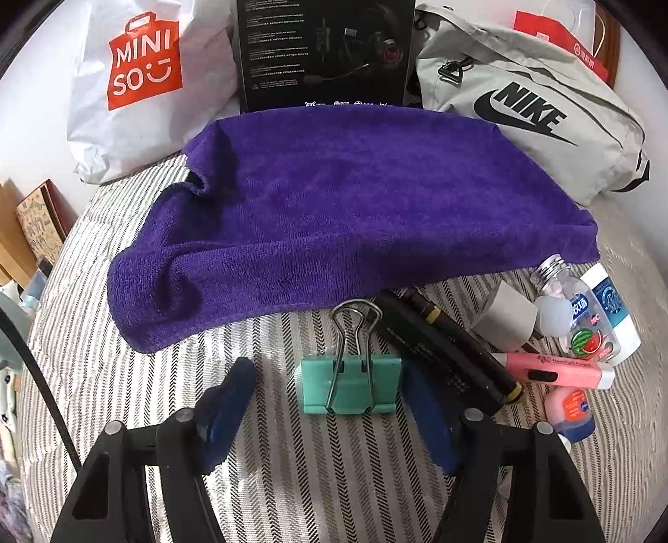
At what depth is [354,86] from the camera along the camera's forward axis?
28.2 cm

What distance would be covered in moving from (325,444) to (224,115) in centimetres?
34.2

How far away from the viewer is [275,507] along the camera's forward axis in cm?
7.6

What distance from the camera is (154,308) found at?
0.103 meters

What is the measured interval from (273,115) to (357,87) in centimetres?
13.0

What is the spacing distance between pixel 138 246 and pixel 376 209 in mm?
152

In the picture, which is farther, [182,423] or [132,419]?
[132,419]

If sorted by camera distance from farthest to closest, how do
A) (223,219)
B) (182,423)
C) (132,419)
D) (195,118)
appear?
(195,118) > (223,219) > (132,419) > (182,423)

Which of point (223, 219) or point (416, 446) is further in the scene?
point (223, 219)

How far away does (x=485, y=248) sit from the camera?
0.442ft

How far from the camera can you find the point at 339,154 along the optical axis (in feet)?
0.757

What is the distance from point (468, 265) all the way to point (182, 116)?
30.4 cm

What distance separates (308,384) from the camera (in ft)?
0.336

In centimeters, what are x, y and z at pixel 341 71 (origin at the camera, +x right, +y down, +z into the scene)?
(1.1, -25.2, 26.3)

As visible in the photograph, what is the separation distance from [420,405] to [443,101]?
36.9cm

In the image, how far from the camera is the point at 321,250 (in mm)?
117

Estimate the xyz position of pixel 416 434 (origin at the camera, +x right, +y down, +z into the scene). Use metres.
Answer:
(0.038, 0.072, 0.099)

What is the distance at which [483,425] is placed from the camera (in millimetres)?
61

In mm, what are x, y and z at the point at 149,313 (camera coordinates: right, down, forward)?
(-87, 18, 103)

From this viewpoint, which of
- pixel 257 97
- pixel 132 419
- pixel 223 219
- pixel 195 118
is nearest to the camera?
pixel 132 419

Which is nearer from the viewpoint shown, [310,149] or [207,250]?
[207,250]

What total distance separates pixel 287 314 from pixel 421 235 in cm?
7.9

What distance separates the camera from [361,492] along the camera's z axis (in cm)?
8.2
